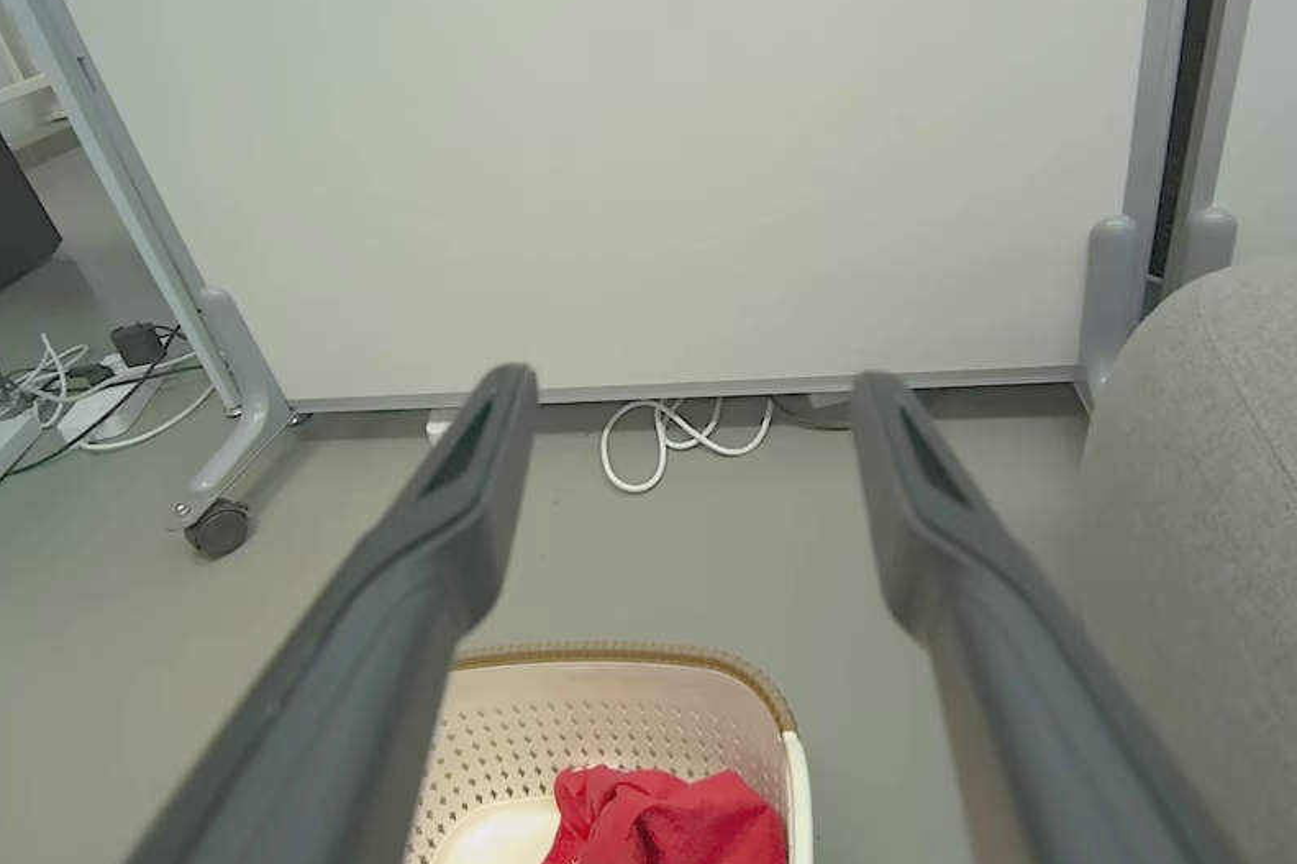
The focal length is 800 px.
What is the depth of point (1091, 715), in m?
0.062
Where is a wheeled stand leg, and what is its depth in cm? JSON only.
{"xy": [207, 518], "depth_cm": 85.8}
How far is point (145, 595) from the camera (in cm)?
84.4
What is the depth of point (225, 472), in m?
0.886
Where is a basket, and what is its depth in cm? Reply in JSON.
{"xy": [556, 707], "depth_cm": 53.3}
